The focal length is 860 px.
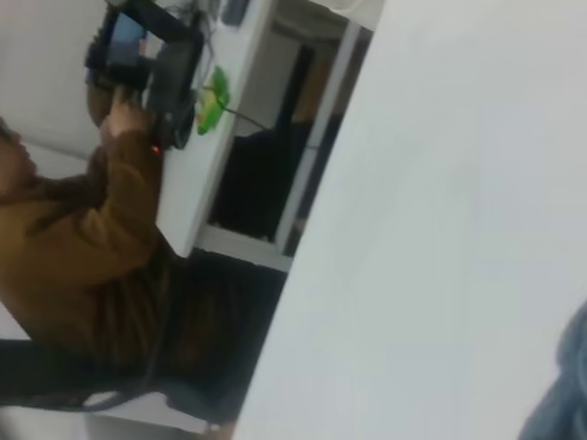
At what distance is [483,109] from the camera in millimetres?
553

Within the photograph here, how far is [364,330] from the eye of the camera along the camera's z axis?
2.021ft

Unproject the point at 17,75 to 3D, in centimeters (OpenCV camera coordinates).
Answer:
(-102.2, -53.3, 323.4)

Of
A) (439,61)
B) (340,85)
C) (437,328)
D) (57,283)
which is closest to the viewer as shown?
(437,328)

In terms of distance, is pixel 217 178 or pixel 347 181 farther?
pixel 217 178

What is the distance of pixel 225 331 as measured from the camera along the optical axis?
6.895 ft

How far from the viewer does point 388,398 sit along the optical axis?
0.559 metres

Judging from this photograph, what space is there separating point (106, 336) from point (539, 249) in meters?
1.746

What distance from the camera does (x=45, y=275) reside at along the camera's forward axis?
197.7 centimetres

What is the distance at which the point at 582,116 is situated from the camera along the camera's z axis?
46.1 centimetres

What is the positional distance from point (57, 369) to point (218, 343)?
0.442 metres

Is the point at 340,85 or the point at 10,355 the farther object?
the point at 10,355

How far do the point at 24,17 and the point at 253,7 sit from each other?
1840 millimetres

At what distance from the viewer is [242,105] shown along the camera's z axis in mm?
1579

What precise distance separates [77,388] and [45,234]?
17.77 inches

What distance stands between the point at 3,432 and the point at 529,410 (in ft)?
10.918

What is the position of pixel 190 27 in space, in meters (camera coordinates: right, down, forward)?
(-0.248, -0.460, 2.096)

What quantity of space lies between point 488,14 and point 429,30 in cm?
7.8

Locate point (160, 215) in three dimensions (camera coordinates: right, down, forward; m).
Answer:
(-0.293, -0.009, 1.894)

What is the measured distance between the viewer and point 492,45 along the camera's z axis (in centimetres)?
56.5

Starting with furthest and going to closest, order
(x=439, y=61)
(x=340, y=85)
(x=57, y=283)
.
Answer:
(x=57, y=283) > (x=340, y=85) > (x=439, y=61)

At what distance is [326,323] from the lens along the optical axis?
2.218 ft

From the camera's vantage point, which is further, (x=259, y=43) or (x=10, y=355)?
(x=10, y=355)
